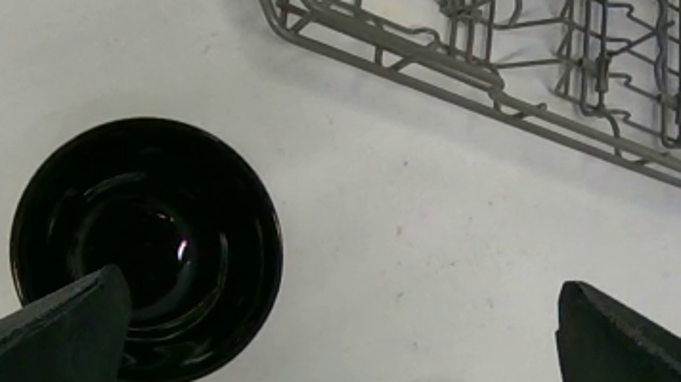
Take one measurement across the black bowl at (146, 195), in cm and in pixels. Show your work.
Physical span ≈ 11.2 cm
Opposite edges: (48, 160), (256, 332)
Span in the image = √((256 − 48)² + (332 − 160)²) = 270 px
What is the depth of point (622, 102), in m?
0.556
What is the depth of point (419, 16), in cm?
47.3
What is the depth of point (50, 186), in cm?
30.1
